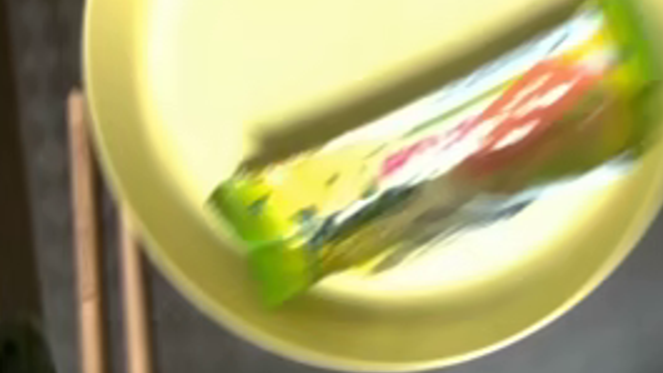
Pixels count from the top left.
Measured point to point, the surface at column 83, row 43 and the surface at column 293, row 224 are 9.0 cm apart.
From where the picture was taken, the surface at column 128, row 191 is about 26.7 cm away.
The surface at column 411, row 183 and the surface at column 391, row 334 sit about 4.5 cm from each other.
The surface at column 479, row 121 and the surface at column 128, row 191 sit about 11.5 cm from each other.
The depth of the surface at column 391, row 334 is 24.6 cm.
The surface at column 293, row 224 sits 25.3 cm from the camera.
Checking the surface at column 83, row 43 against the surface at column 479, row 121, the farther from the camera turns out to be the surface at column 83, row 43.
